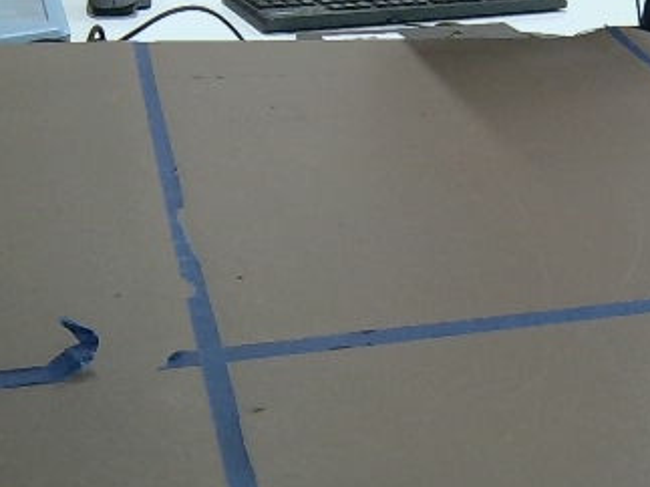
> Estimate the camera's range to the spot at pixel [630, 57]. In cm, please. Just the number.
76.5
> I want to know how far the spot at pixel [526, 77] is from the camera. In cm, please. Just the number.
70.5
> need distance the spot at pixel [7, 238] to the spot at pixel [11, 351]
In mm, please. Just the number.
94
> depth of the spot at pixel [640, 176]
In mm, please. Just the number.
563
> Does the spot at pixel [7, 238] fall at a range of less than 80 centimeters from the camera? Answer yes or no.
Yes.
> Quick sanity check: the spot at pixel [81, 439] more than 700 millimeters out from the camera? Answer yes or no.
No.
